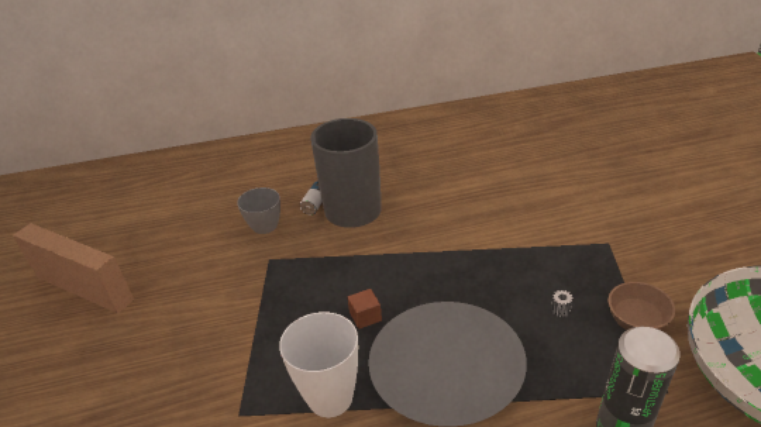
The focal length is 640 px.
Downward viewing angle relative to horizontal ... 38°
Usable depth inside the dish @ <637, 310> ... 1.8 cm
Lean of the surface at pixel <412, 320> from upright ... 65°
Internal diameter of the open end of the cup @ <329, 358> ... 7.4 cm
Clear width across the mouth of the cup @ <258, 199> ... 5.5 cm
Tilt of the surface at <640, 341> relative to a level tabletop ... 0°
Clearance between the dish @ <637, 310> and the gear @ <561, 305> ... 4.2 cm
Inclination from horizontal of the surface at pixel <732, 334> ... 26°
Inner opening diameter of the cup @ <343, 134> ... 7.9 cm
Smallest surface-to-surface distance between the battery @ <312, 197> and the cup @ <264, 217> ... 3.1 cm
